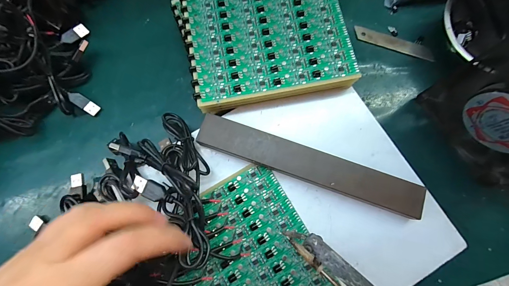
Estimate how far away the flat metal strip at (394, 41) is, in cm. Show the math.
Edge pixels: (355, 31), (433, 55)
Real size: about 10.0 cm
Apparent size = sqrt((433 - 355)^2 + (55 - 31)^2) = 82 px
Focal length: about 250 px
Distance from the camera = focal length * real size / apparent size = 250 * 10.0 / 82 = 30.5 cm
